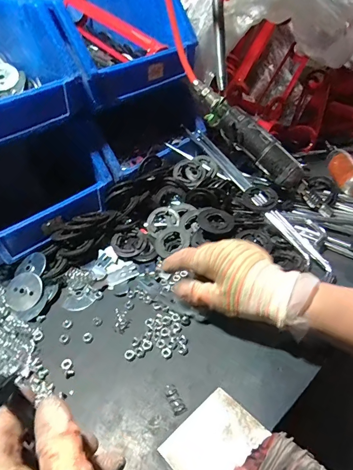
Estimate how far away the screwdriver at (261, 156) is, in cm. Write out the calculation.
Edges: (191, 87), (332, 211)
Physical span parallel to the image plane ~ 26.5 cm
Apparent span = sqrt((332 - 191)**2 + (211 - 87)**2) = 188 px
Focal length ~ 340 px
Distance from the camera = focal length * physical span / apparent span = 340 * 26.5 / 188 = 47.9 cm
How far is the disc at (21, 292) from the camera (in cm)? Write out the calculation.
Edges: (23, 272), (23, 311)
Physical span parallel to the image plane ~ 4.8 cm
Apparent span = 311 - 272 = 39 px
Distance from the camera = focal length * physical span / apparent span = 340 * 4.8 / 39 = 41.8 cm
